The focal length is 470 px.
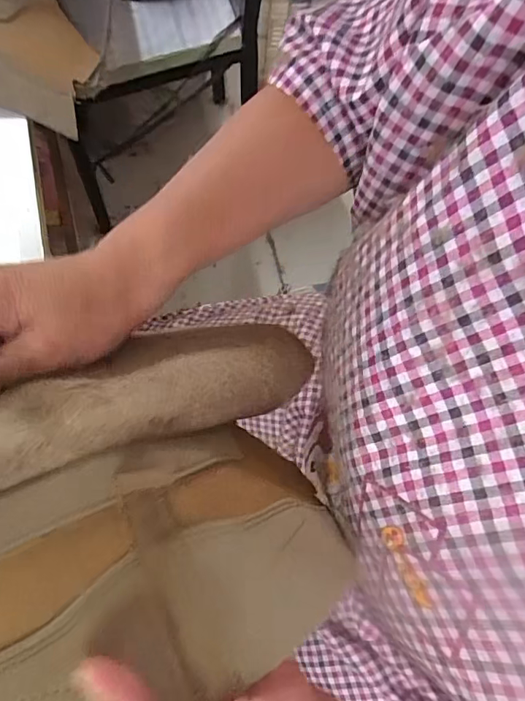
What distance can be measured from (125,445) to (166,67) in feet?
2.873

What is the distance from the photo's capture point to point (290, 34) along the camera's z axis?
0.323m

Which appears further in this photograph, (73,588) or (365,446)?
(365,446)

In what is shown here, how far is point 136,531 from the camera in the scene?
0.175 m

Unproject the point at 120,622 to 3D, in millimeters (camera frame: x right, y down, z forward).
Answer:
(-55, 103, 159)

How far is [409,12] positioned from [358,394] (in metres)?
0.183

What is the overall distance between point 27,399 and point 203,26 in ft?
3.307

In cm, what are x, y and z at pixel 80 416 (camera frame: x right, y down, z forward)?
(-8.1, 3.0, 19.1)

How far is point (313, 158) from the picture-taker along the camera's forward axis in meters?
0.316

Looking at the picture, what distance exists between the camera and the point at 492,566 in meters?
0.199

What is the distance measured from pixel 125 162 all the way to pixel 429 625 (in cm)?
128.4

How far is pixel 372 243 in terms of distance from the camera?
0.887 feet

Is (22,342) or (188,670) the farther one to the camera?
(22,342)

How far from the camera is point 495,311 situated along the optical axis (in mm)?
212

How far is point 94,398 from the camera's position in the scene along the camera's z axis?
20.7cm

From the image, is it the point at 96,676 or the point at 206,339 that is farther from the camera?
the point at 206,339

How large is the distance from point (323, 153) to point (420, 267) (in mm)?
128

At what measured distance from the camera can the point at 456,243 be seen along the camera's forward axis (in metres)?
0.217

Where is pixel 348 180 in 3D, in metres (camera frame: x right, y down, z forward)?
(0.052, -0.109, 0.344)

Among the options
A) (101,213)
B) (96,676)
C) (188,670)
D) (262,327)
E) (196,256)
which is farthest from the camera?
(101,213)

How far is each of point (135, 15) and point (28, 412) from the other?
0.953 metres

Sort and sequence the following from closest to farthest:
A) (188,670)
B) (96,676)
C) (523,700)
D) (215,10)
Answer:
(96,676) < (188,670) < (523,700) < (215,10)

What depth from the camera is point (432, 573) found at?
220 millimetres
